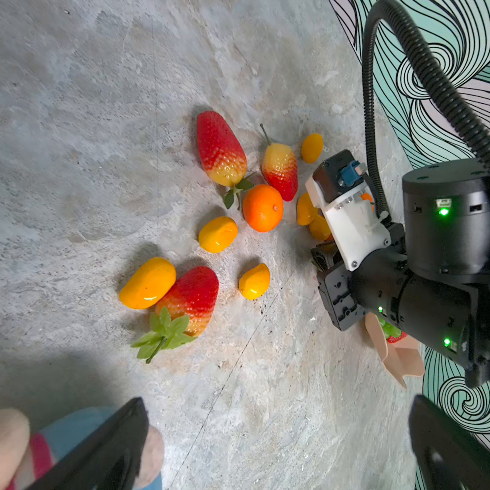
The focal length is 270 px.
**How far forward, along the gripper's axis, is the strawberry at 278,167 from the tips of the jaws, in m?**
0.221 m

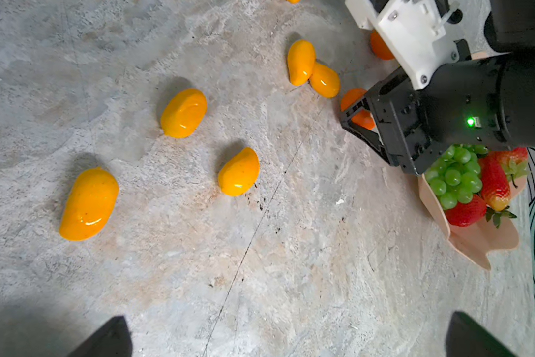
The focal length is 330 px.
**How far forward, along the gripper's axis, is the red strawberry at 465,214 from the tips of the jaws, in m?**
0.251 m

